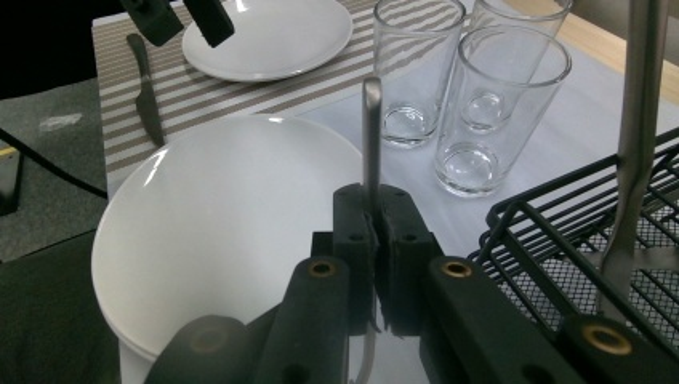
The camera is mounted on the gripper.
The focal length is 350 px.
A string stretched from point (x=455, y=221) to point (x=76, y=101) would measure 176.2 cm.
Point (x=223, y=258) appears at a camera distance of 24.3 cm.
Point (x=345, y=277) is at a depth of 6.8 cm.
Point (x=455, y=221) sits 25.9 cm from the camera.
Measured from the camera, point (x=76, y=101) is 147.4 cm away.
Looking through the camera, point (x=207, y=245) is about 25.1 cm away.
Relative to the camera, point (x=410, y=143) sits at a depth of 30.1 cm.
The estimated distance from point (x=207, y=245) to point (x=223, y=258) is 1.8 cm.
